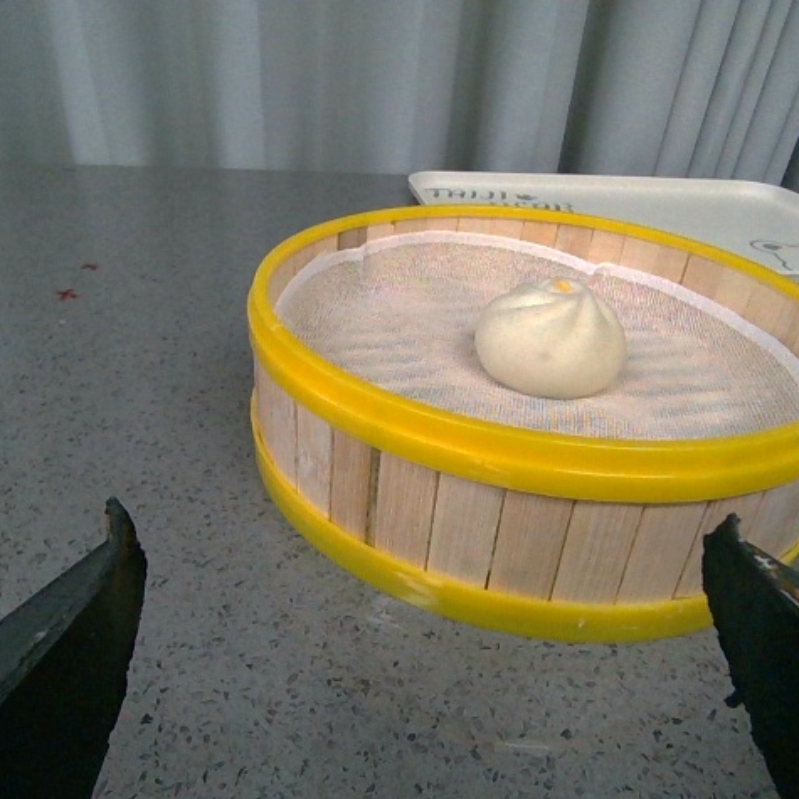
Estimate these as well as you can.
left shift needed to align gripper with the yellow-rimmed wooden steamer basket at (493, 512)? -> no
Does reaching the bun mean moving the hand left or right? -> right
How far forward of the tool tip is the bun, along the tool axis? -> approximately 0.153 metres
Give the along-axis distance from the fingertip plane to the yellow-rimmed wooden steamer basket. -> approximately 0.063 metres
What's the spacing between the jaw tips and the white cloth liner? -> approximately 0.217 metres
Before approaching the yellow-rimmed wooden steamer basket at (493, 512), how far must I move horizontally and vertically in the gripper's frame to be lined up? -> right 0.027 metres, then down 0.042 metres
